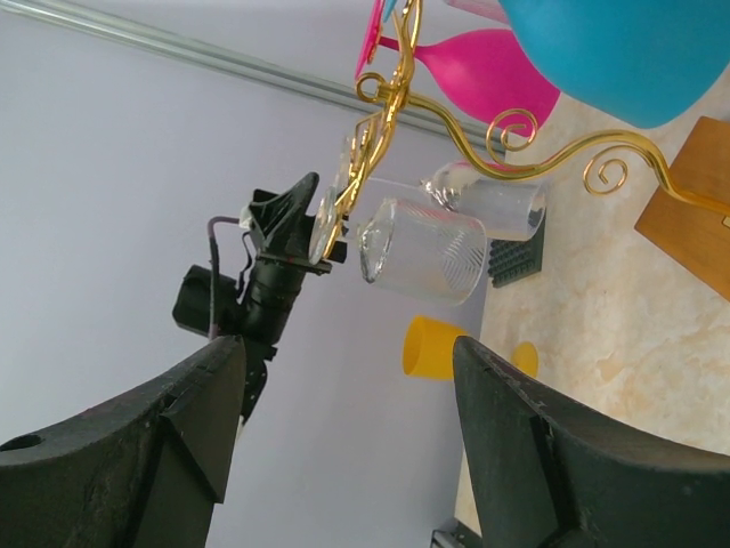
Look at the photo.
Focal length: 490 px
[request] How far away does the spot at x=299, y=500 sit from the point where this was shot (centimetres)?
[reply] Around 80.2 centimetres.
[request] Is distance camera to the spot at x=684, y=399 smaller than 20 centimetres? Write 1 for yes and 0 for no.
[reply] 0
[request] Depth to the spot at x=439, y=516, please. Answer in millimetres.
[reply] The spot at x=439, y=516 sits about 849 millimetres away.
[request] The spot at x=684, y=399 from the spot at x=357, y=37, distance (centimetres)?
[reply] Close to 67.2 centimetres.
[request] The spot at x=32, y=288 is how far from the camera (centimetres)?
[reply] About 77.3 centimetres.
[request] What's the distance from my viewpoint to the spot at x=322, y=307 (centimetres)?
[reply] Depth: 86.2 centimetres.
